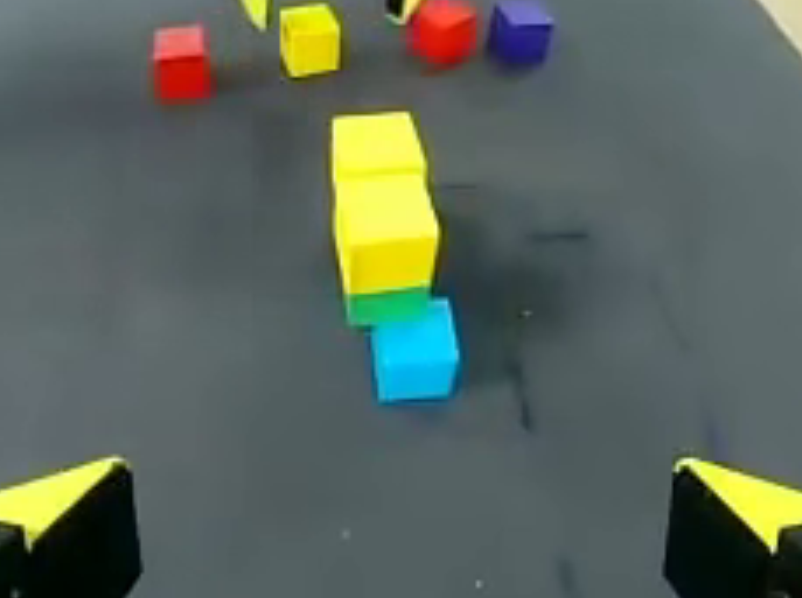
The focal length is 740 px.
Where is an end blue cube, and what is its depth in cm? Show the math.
Pixel: (418, 351)
Edge pixels: (372, 354), (455, 348)
Size in the image = √((455 - 372)² + (354 - 348)²) = 83 px
Actual size ≈ 3.2 cm
Distance = focal length · actual size / size in the image = 740 · 3.2 / 83 = 28.5 cm
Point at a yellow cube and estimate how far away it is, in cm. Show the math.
Pixel: (386, 222)
Edge pixels: (381, 180), (393, 288)
Size in the image = √((393 - 381)² + (288 - 180)²) = 109 px
Actual size ≈ 3.7 cm
Distance = focal length · actual size / size in the image = 740 · 3.7 / 109 = 25.1 cm
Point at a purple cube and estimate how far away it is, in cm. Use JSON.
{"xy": [520, 36], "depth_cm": 45.6}
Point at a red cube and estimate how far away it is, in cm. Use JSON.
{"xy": [176, 54], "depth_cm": 39.2}
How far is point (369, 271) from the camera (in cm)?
25.0
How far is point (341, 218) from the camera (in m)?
0.251
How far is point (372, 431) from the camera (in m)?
0.286
